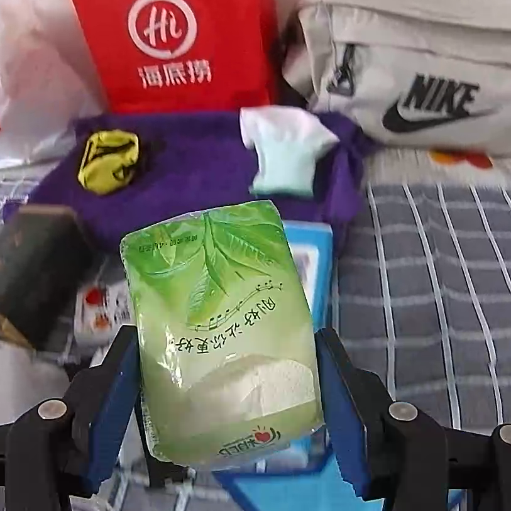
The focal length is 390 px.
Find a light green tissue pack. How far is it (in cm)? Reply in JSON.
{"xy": [228, 363], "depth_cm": 10.3}
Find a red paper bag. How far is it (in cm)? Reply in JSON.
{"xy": [176, 9], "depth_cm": 38.4}
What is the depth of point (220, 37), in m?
0.402
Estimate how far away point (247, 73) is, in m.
0.431
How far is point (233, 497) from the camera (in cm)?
19.9
